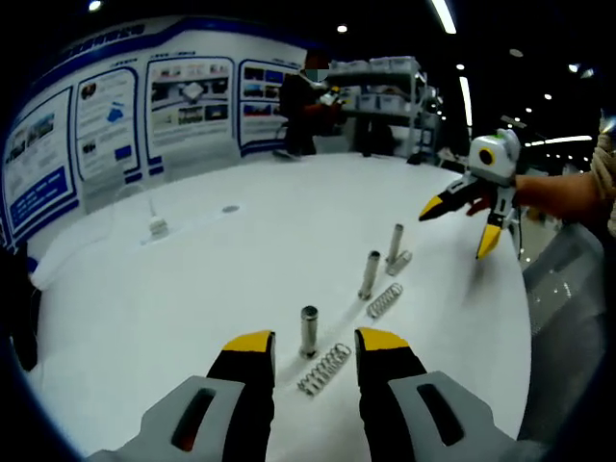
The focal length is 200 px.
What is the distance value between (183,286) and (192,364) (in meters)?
0.113

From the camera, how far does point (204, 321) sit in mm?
175

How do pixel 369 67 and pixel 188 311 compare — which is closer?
pixel 188 311

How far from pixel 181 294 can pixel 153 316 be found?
48 millimetres

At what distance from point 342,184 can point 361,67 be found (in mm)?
2397

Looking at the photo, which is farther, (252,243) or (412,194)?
(412,194)

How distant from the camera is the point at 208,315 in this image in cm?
18.4

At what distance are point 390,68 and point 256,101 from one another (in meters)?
1.622

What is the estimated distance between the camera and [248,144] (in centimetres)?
204.8

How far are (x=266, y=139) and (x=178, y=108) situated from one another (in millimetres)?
1099

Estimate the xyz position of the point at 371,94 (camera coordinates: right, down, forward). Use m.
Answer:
(0.789, -1.828, 2.108)

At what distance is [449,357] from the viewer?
13.3 cm

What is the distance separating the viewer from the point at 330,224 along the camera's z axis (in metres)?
0.370

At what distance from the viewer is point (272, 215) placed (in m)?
0.404

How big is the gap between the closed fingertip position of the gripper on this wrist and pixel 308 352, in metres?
0.051

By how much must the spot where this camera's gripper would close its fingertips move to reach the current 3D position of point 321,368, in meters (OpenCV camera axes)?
(0.006, 0.050, 0.027)

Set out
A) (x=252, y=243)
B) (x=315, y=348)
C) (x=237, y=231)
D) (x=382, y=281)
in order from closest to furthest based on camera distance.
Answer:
(x=315, y=348), (x=382, y=281), (x=252, y=243), (x=237, y=231)

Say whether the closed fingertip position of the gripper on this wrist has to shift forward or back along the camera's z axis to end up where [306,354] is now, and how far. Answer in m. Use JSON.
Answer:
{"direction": "forward", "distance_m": 0.036}

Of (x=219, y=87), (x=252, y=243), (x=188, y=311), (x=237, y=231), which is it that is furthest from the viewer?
(x=219, y=87)

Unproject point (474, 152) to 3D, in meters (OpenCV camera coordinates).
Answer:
(0.236, -0.119, 0.203)

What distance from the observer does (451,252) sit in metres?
0.289

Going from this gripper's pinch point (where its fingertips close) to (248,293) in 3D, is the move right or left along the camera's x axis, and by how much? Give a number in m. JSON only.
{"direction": "left", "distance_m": 0.073}

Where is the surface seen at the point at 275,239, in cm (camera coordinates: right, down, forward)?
(-5.5, 0.6, 32.2)

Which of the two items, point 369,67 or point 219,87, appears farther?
point 369,67

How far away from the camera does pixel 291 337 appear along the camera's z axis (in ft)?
0.556

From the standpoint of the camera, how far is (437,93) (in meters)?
2.356

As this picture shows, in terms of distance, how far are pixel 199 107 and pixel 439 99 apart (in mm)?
3609
